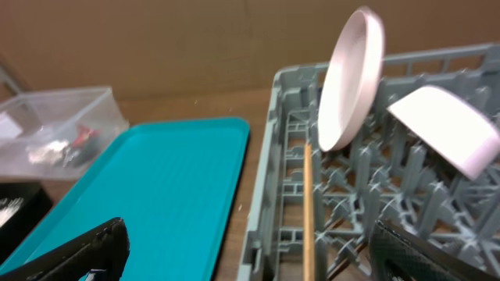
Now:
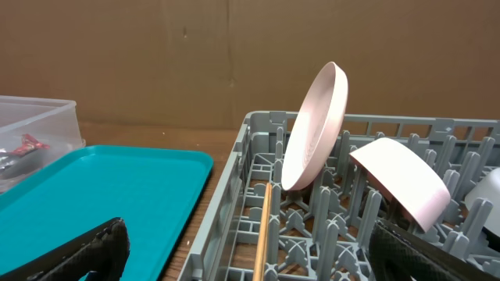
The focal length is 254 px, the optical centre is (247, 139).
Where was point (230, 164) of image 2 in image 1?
[268, 134]
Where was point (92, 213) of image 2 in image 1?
[152, 189]
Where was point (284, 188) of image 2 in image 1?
[323, 149]
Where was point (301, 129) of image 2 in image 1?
[334, 83]
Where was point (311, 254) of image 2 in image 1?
[355, 208]
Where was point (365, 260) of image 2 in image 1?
[409, 209]
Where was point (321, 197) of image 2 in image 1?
[361, 158]
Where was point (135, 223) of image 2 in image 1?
[191, 195]
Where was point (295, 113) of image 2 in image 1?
[325, 67]
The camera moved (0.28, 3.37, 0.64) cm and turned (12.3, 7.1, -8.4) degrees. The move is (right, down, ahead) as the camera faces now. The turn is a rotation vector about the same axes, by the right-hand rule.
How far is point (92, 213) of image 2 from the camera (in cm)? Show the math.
Same point in image 1: (152, 189)
Lens distortion: small
Corrected for the turn = (152, 189) rotated by (-12.3, -7.1, 8.4) degrees = (95, 235)
Shift in y = 235 - 213 = 22 px
Pixels from centre = 235 - 139 = 96 px
Depth = (focal length * move down - pixels from centre * move ahead) / shift = (254 * 3.37 - 96 * 0.64) / 22 = (855.98 - 61.44) / 22 = 794.54 / 22 = 36.1 cm
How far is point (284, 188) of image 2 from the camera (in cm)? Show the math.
Same point in image 1: (323, 149)
Lens distortion: small
Corrected for the turn = (323, 149) rotated by (-12.3, -7.1, 8.4) degrees = (286, 213)
Shift in y = 213 - 188 = 25 px
Pixels from centre = 213 - 139 = 74 px
Depth = (focal length * move down - pixels from centre * move ahead) / shift = (254 * 3.37 - 74 * 0.64) / 25 = (855.98 - 47.36) / 25 = 808.62 / 25 = 32.3 cm
